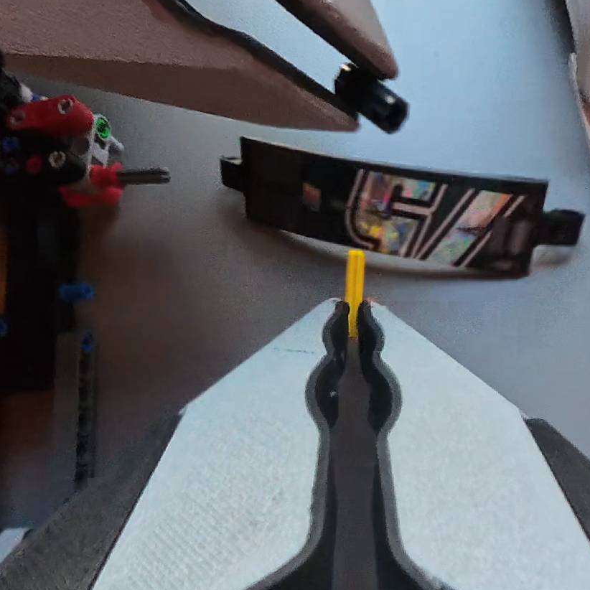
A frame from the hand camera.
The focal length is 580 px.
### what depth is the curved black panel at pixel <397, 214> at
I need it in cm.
15 cm

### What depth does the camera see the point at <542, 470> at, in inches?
3 in

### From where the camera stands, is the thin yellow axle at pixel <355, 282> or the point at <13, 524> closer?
the thin yellow axle at pixel <355, 282>

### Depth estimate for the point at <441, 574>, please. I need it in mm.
65 mm

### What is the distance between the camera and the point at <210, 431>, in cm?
9 cm

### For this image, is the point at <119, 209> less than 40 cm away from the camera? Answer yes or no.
yes

